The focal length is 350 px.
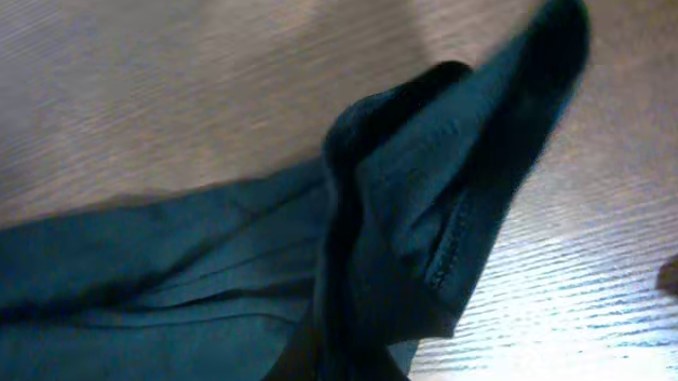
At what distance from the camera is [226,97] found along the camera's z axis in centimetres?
19.5

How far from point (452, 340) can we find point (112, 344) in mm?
201

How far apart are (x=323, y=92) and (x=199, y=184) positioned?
8.8cm

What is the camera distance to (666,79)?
0.530 ft

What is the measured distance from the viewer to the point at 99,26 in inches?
8.15

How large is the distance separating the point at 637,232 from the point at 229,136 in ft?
0.69

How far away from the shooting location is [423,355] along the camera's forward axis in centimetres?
18.3

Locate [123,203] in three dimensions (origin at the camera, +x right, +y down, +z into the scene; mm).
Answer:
(-129, 8, 207)

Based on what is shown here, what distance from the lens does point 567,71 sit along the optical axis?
0.549ft

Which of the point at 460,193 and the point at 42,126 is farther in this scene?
the point at 42,126

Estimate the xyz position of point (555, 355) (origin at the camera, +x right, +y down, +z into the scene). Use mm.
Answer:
(107, 82, 173)

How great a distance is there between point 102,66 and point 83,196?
80mm

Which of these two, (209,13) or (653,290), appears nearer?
(653,290)

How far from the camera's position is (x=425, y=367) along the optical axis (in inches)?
7.19

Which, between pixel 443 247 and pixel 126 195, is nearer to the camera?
pixel 443 247

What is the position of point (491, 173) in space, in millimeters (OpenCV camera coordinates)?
(76, -9, 176)

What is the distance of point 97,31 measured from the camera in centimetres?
20.7

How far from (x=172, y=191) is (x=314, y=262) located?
9.3 centimetres

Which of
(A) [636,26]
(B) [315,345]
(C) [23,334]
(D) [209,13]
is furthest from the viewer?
(C) [23,334]

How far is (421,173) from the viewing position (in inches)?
7.04

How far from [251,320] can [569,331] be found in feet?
0.54

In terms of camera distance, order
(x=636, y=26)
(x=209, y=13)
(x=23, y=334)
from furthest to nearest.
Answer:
(x=23, y=334) > (x=209, y=13) > (x=636, y=26)

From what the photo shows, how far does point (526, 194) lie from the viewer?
0.566ft
